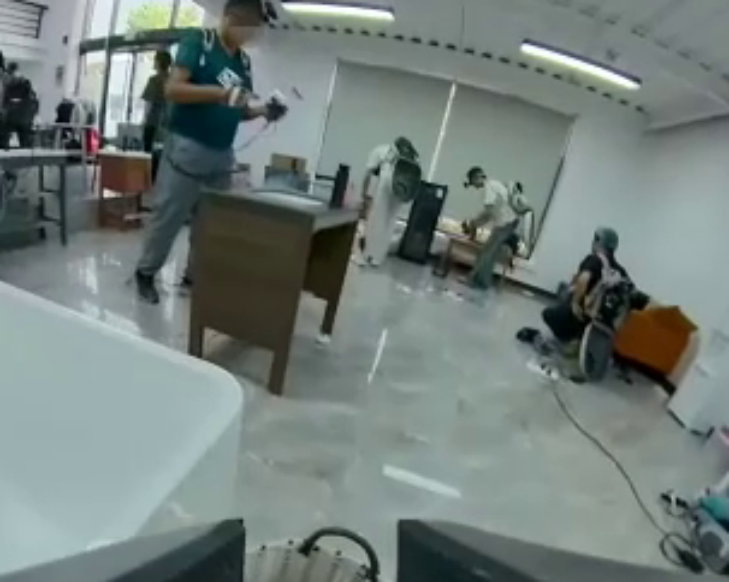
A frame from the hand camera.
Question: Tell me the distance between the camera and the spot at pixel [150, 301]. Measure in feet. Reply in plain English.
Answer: I'd say 6.8 feet.

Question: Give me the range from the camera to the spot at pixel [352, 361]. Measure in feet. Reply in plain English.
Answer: Around 6.4 feet.

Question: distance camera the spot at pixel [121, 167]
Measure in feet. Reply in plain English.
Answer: Its depth is about 10.6 feet.

